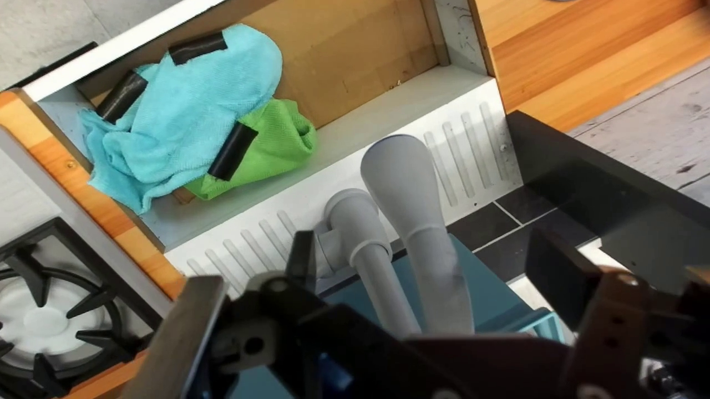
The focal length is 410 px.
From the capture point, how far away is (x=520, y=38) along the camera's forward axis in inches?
13.06

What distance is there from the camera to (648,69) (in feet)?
1.206

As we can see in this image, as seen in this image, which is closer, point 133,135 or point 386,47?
point 133,135

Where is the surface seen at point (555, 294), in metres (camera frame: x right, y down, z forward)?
(0.070, 0.033, 0.142)

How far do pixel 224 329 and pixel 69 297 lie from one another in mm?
294

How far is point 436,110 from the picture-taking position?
1.135ft

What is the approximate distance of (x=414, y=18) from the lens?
39.9 centimetres

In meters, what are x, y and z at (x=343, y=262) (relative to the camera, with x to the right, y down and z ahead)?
(-0.009, 0.049, 0.322)

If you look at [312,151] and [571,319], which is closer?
[571,319]

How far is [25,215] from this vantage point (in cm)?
30.1

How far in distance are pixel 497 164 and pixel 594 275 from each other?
0.885 feet

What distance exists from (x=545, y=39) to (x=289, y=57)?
22.5 cm

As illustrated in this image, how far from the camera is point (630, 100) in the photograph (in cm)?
37.6

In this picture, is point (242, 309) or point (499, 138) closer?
point (242, 309)

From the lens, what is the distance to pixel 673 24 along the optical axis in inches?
13.85

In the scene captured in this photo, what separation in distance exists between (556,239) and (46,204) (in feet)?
1.105

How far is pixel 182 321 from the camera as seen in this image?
9.8cm
